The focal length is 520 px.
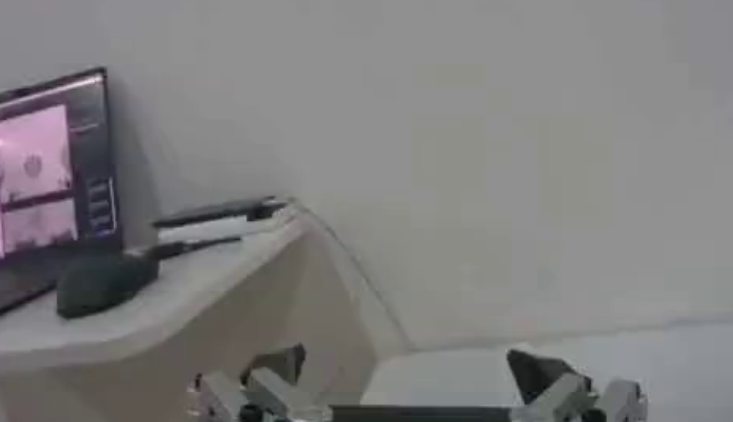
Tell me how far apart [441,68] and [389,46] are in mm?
69

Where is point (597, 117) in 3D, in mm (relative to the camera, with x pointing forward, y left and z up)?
(575, -259, 104)

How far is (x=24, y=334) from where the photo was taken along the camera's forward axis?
431 mm

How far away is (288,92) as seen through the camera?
2.231 ft

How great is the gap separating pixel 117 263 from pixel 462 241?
0.387 m

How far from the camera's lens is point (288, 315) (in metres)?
0.744

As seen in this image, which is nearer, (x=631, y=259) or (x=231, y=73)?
(x=631, y=259)

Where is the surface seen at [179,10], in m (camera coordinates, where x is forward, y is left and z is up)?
(0.704, 0.247, 0.265)

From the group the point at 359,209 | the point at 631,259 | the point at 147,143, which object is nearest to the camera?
the point at 631,259

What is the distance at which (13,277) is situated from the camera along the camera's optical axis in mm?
673

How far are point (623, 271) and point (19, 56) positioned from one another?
897 millimetres

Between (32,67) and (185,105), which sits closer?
(185,105)

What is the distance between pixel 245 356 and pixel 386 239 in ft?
0.959

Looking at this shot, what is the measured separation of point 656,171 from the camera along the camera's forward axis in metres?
0.568

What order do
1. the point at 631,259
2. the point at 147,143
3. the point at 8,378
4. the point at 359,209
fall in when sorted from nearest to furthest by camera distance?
the point at 631,259
the point at 359,209
the point at 147,143
the point at 8,378

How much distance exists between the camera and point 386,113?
646 mm

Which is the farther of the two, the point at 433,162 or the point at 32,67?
the point at 32,67

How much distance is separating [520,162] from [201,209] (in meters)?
0.429

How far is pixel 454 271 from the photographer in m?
0.660

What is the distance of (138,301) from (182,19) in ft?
1.371

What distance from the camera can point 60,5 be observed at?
2.489 ft

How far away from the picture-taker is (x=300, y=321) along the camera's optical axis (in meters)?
0.740

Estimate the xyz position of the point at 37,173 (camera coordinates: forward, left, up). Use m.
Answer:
(0.755, 0.469, 0.054)
